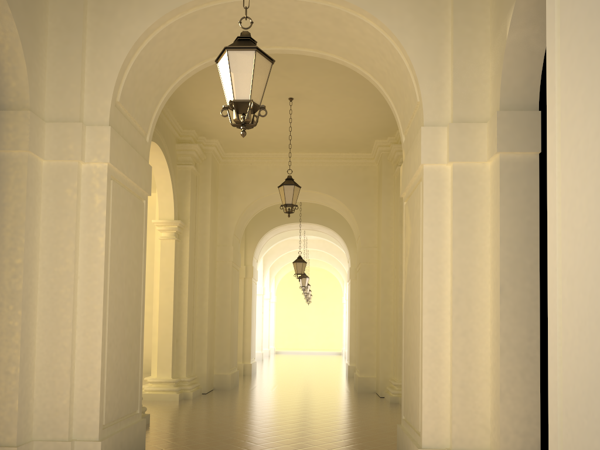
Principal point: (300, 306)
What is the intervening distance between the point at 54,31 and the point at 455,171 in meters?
4.83

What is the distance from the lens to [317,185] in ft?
47.2

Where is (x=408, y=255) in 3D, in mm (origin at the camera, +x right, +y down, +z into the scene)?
(1406, -661, 6637)

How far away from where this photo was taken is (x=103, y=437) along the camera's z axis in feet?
19.3

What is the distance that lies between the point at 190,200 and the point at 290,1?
7164 millimetres

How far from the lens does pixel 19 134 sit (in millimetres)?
5479

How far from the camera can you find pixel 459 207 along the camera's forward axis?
5.63 metres

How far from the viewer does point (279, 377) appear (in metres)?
18.2

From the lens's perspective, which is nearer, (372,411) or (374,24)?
(374,24)

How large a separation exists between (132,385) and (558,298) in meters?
5.62

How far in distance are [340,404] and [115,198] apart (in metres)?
7.40

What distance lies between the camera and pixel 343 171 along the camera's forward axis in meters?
14.4

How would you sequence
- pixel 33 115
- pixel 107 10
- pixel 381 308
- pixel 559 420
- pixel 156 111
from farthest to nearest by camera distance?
pixel 381 308 > pixel 156 111 > pixel 107 10 > pixel 33 115 > pixel 559 420

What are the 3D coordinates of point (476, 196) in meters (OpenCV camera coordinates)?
(1.94, -1.21, 5.63)

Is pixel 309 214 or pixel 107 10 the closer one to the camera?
pixel 107 10

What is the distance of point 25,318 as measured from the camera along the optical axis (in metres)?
5.52

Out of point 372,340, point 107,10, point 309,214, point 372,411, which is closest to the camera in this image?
point 107,10

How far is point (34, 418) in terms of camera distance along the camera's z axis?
5.69 metres

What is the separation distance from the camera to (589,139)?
221cm

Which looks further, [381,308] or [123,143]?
[381,308]

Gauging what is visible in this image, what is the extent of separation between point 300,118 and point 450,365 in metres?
8.22

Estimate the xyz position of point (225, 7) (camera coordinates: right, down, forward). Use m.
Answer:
(-0.90, -3.62, 6.22)

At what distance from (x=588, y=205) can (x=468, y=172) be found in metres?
3.64
